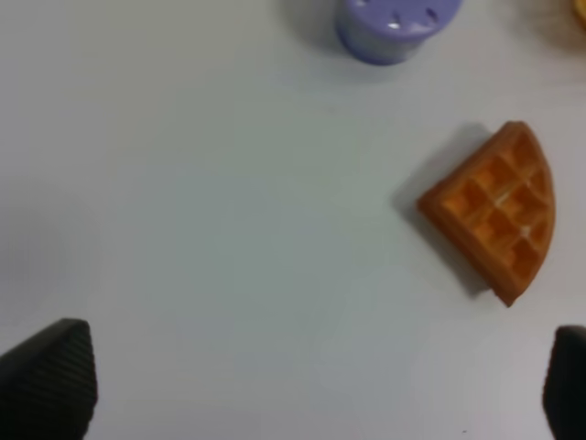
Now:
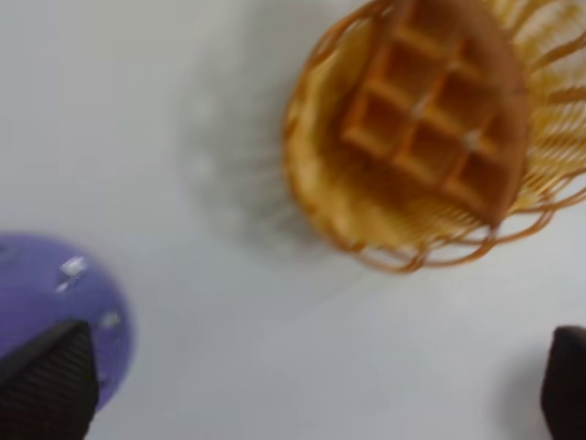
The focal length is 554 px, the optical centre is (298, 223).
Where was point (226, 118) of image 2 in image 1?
out of view
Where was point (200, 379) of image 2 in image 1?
[457, 85]
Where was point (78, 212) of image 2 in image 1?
out of view
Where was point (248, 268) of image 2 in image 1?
[504, 36]
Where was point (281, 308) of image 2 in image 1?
[518, 66]
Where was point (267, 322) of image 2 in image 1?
[507, 70]
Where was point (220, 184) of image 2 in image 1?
out of view
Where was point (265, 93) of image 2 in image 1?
out of view
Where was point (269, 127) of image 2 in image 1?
out of view
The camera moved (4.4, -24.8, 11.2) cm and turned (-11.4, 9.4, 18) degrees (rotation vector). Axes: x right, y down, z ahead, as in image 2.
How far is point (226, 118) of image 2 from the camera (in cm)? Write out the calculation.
In image 1: out of view, so can't triangulate
Depth ≈ 25.0 cm
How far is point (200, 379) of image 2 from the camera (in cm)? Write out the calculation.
In image 1: (457, 85)
Lens distortion: small
With the camera's turn undone = (457, 85) rotated by (11.4, -9.4, -18) degrees = (302, -64)
Parallax in y = -64 - 379 = -443 px
Pixels from centre = -64 - 223 = -287 px
Depth = (focal length × move down - pixels from centre × move ahead) / parallax = (554 × (-24.8) - (-287) × 11.2) / (-443) = (-13739.2 - (-3214.4)) / (-443) = -10524.8 / (-443) = 23.8 cm
